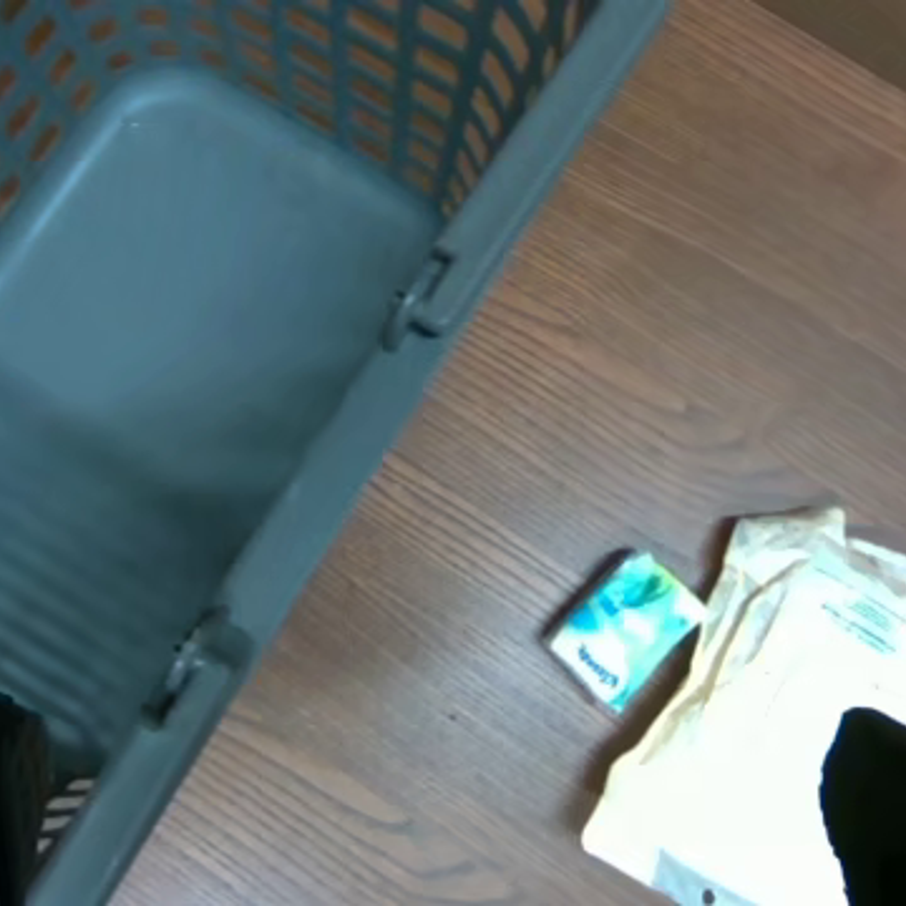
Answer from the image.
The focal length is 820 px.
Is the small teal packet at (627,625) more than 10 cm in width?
no
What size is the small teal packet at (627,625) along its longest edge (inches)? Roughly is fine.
3 in
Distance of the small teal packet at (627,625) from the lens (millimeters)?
429 mm
